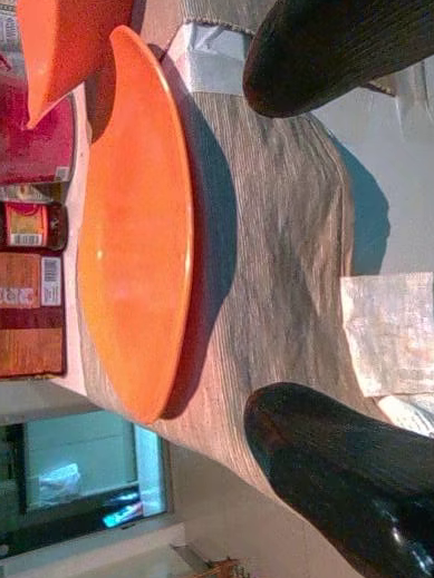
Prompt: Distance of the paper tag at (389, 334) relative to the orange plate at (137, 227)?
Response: 17.0 cm.

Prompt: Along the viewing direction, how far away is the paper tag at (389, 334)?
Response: 26.3 cm.

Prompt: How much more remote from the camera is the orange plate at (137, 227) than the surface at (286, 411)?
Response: 21.0 cm.

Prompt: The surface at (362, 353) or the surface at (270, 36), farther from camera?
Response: The surface at (362, 353).

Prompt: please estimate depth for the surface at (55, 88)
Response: 28.3 cm.

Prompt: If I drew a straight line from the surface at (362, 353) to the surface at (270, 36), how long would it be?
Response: 20.6 cm.

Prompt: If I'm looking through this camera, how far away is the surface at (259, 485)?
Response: 19.8 cm.

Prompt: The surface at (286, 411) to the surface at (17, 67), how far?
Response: 61.3 cm.

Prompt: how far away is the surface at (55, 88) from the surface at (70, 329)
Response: 34.9 cm.

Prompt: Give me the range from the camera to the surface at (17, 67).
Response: 55.7 cm.

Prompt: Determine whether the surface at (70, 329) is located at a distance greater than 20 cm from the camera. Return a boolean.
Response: True

